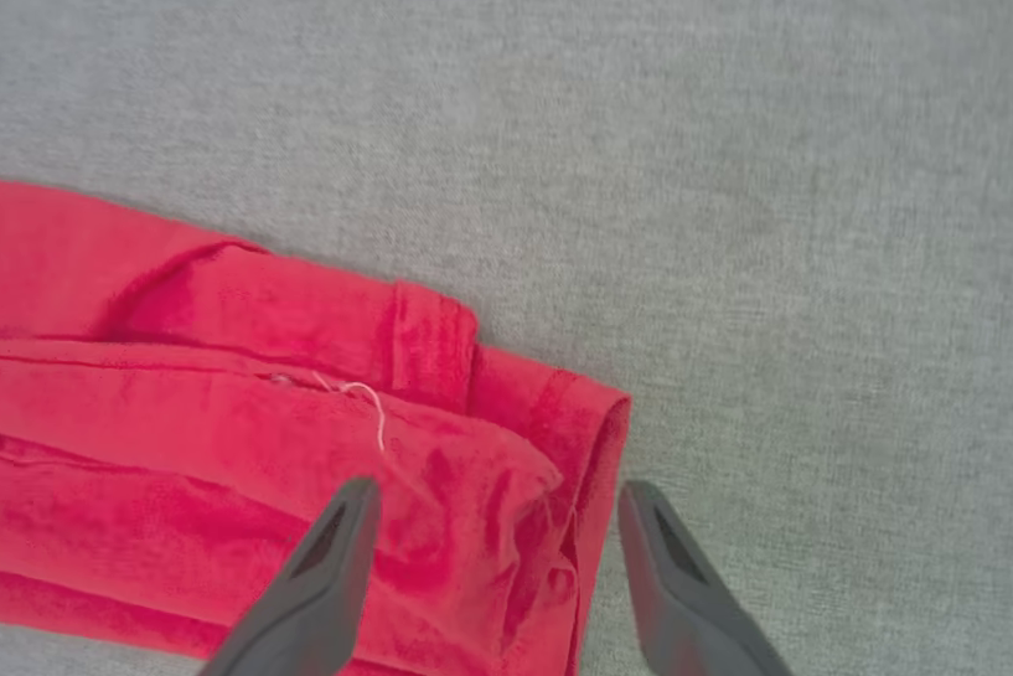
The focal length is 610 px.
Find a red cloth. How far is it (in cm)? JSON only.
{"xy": [70, 439], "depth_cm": 16.7}
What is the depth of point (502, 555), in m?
0.133
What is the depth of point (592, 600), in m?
0.160
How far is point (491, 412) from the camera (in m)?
0.149
